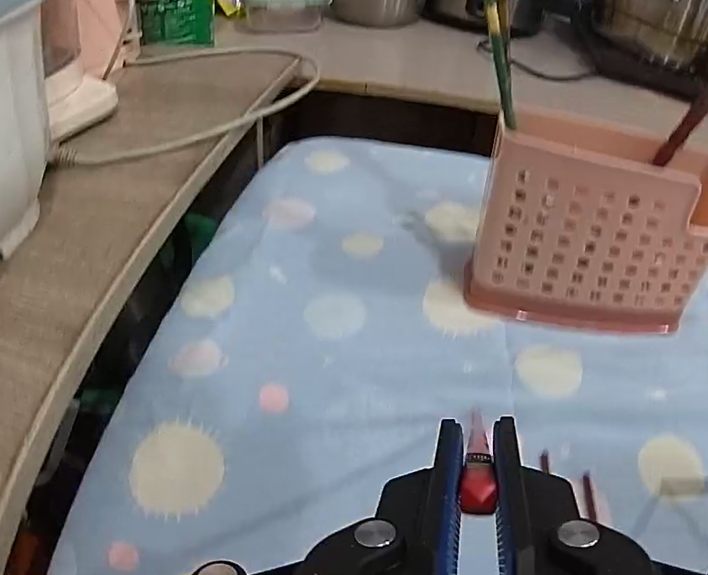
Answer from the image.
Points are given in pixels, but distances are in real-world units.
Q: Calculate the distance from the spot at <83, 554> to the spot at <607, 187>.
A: Roughly 15.4in
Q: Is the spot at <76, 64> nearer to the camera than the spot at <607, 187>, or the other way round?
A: The spot at <607, 187>
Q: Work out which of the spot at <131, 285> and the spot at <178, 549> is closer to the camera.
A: The spot at <178, 549>
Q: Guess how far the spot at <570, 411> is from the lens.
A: Roughly 12.4in
